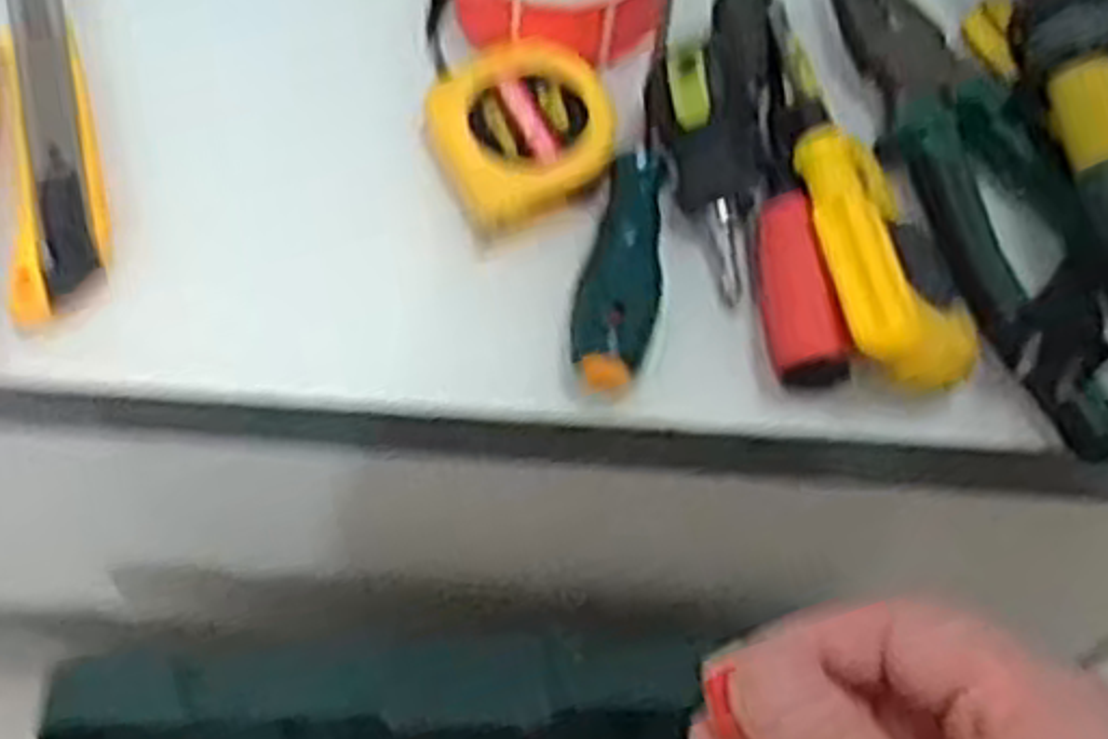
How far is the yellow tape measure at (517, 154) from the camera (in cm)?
46.8
